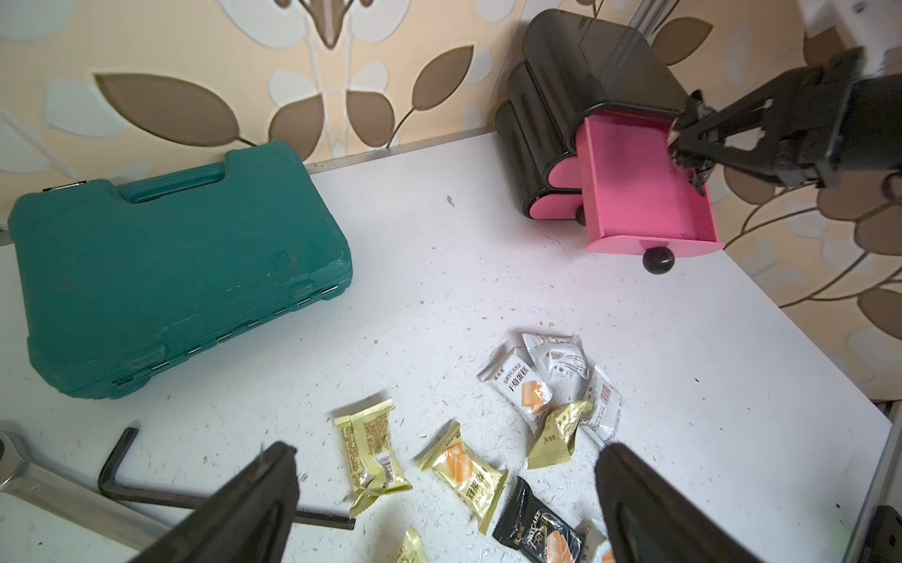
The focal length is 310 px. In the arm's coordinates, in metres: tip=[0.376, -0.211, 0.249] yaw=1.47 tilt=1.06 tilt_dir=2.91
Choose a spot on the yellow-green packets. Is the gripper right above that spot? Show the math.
Yellow-green packets: at (374, 456)
Going straight down, the gripper lands at: (392, 484)
Offset right in the picture ≈ -0.018 m
Offset up in the picture ≈ 0.019 m
Picture right, in the arm's axes = (cos(yaw), sin(yaw)) = (cos(1.47), sin(1.47)) = (0.101, 0.995)
Picture up, in the arm's axes = (-sin(yaw), cos(yaw)) = (-0.995, 0.101)
Move = offset right · picture right + offset up · picture up = -0.018 · (0.101, 0.995) + 0.019 · (-0.995, 0.101) = (-0.021, -0.016) m
Target = tip + move = (0.376, -0.211) + (-0.021, -0.016) = (0.355, -0.227) m
Distance to move = √((-0.021)² + (-0.016)²) = 0.026 m
Lined up (within 0.02 m)? 0.026 ≥ 0.02, so no
